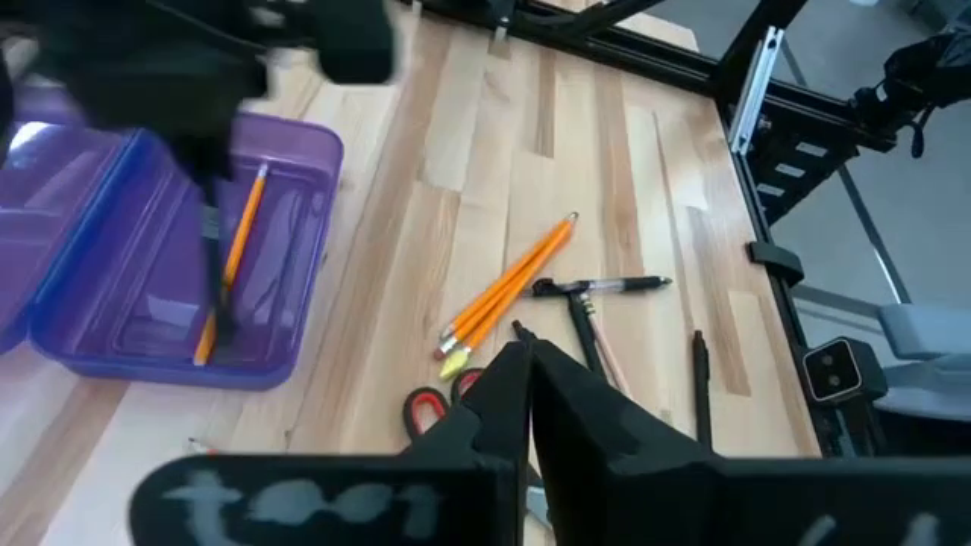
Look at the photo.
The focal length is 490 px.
1. Along the line the hand is pointing, how far ahead of the fingertips does the orange pencil at (235, 251) lie?
(a) 2.257 metres
(b) 0.238 metres
(c) 0.504 metres
(d) 1.067 metres
b
2. Sideways distance, fingertips to the orange pencil at (235, 251)?
(a) 0.192 metres left
(b) 0.192 metres right
a
